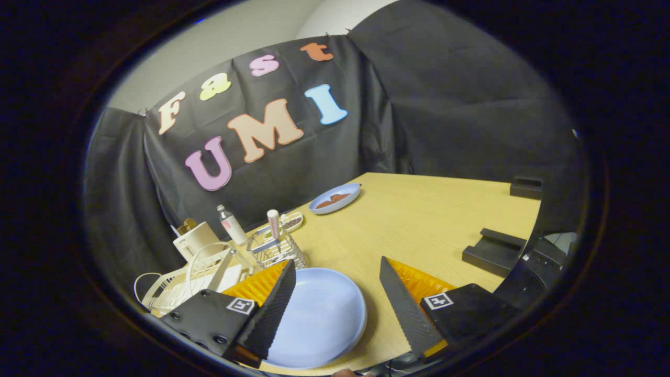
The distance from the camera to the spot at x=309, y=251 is 0.363 meters.
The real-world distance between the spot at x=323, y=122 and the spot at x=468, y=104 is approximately 0.763 meters.
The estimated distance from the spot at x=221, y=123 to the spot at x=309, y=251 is 0.961 meters.
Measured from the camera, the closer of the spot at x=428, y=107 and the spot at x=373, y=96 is the spot at x=428, y=107.
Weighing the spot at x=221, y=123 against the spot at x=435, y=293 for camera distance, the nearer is the spot at x=435, y=293.
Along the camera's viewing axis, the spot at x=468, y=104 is 0.485 meters out.
